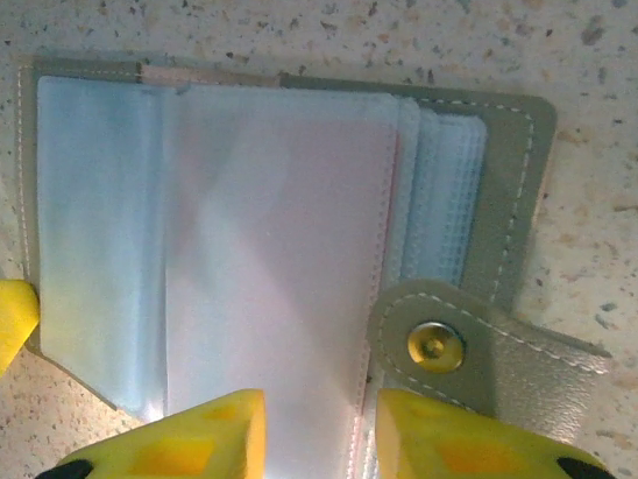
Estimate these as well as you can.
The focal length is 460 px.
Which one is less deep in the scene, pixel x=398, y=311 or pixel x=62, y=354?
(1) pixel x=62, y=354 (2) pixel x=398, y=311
2

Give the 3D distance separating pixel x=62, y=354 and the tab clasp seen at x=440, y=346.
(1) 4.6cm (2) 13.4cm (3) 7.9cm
2

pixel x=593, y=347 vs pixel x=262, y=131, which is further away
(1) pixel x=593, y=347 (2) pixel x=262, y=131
2

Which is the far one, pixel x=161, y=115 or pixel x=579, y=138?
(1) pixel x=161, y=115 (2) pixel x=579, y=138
1

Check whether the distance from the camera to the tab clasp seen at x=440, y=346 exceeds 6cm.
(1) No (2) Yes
2

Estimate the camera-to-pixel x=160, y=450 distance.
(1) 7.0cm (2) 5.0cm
1

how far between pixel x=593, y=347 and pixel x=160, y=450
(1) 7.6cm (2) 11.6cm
1

